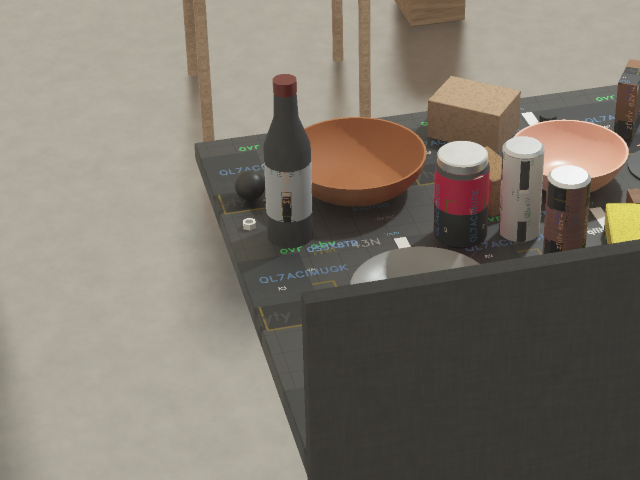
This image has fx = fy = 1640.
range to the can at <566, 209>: 2.0 meters
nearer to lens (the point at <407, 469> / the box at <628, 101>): the point at <407, 469>
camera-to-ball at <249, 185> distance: 2.2 meters
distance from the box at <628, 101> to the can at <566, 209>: 0.4 meters
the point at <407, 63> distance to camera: 4.3 meters
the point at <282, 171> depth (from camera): 2.1 meters
